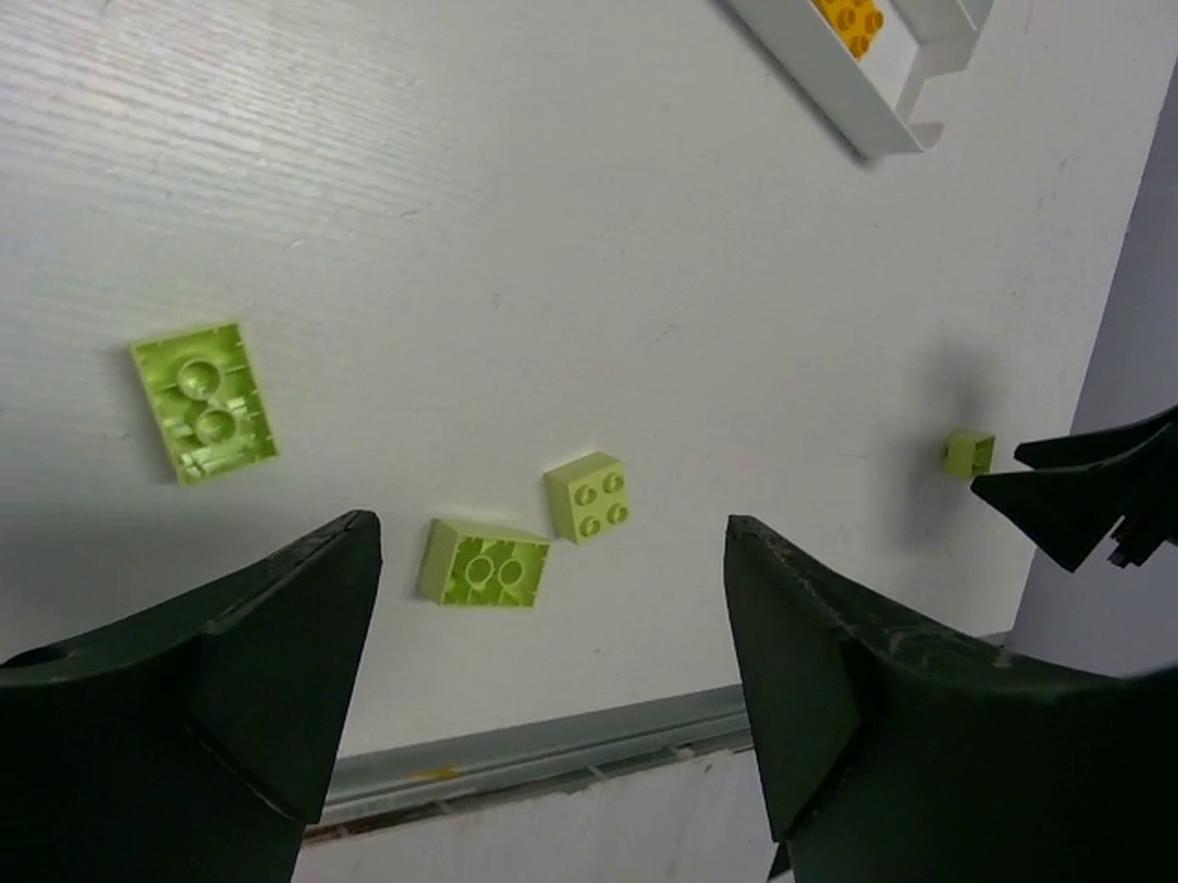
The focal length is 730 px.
In the real world, how long is the square green lego at pixel (x=197, y=376)?
=> close to 45 millimetres
